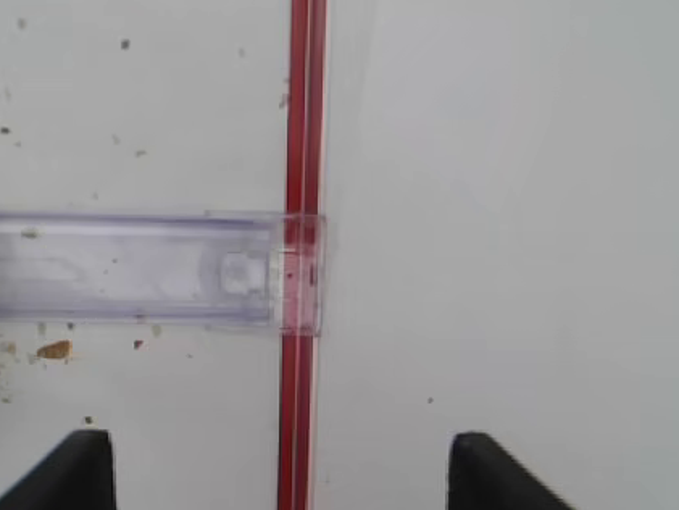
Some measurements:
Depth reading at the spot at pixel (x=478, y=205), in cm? 24.8
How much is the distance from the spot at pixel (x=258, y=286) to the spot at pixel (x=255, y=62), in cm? 6.8
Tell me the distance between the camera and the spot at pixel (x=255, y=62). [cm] 23.2
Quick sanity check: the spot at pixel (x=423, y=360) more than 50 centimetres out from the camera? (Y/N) N
